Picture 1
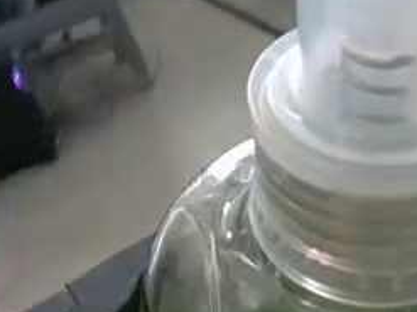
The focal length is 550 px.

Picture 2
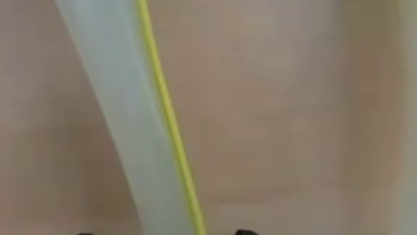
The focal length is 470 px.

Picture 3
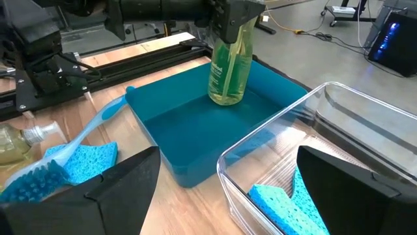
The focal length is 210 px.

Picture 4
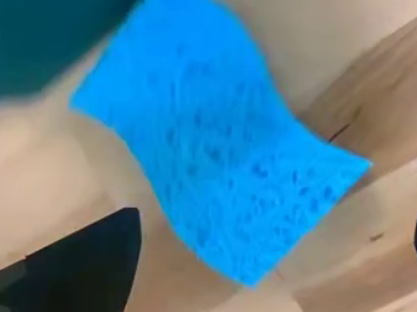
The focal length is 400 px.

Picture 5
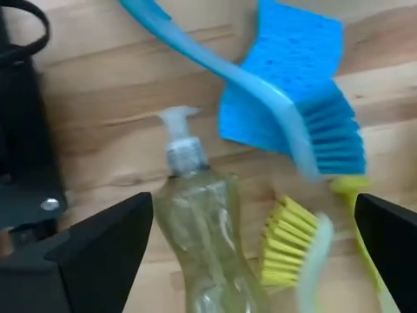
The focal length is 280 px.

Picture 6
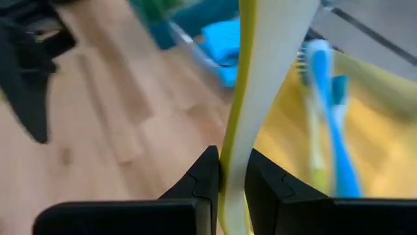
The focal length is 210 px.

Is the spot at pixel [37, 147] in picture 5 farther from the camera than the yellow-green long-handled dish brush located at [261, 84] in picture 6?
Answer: Yep.
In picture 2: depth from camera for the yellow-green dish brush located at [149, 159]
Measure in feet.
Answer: Around 0.3 feet.
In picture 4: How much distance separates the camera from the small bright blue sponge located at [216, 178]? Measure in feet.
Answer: Around 0.5 feet.
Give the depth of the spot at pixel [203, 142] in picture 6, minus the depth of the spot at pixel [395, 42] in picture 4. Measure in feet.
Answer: 0.6 feet.
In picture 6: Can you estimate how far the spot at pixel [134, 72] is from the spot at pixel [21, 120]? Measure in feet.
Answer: Around 1.0 feet.
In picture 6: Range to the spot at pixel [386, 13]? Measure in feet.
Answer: Around 1.5 feet.
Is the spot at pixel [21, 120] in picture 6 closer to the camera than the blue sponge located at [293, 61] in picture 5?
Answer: Yep.
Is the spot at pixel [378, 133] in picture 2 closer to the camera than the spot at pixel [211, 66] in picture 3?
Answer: Yep.
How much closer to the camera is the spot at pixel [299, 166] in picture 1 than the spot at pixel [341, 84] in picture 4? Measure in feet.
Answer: 0.3 feet.
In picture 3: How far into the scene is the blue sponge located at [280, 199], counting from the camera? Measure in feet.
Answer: Around 0.8 feet.
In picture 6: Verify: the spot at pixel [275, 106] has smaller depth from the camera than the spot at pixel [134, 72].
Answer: Yep.
